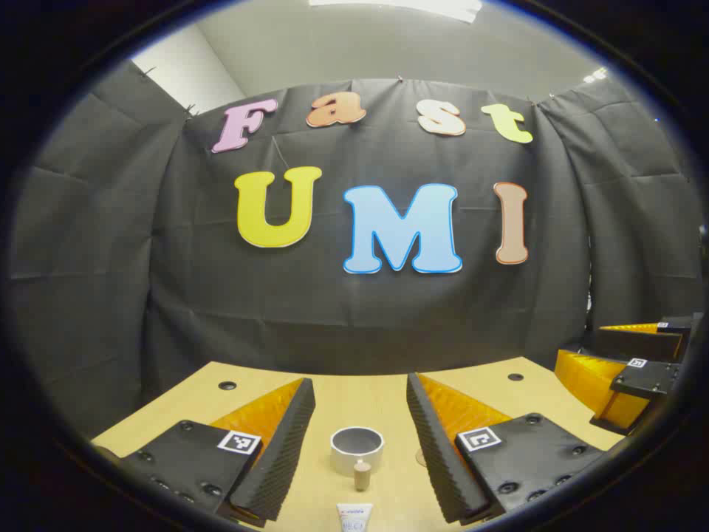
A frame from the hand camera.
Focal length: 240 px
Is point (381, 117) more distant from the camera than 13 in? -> Yes.
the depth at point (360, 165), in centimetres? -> Around 64.2 cm.
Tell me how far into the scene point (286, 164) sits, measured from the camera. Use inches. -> Around 25.7 in.
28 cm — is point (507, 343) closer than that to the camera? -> No.
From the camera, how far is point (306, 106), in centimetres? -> Around 65.5 cm.
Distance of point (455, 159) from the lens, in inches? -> Around 24.8 in.
